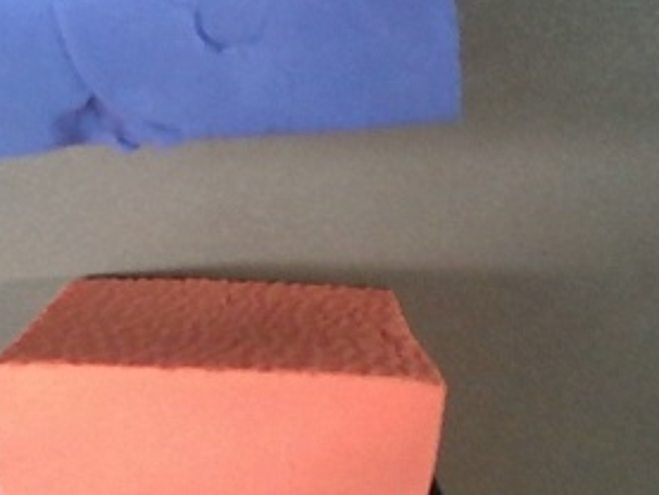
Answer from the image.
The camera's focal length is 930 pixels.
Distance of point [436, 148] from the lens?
17.1 centimeters
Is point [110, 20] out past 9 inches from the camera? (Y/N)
N
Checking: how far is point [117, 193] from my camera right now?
17.1 centimeters
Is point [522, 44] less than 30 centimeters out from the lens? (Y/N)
Y
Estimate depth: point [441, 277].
17.7 centimeters
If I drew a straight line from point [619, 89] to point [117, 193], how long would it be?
9.5 centimeters
